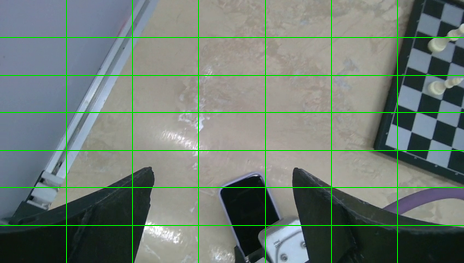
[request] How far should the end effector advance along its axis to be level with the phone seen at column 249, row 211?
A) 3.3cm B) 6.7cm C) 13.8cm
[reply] B) 6.7cm
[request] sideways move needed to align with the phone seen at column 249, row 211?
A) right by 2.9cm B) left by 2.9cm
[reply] A) right by 2.9cm
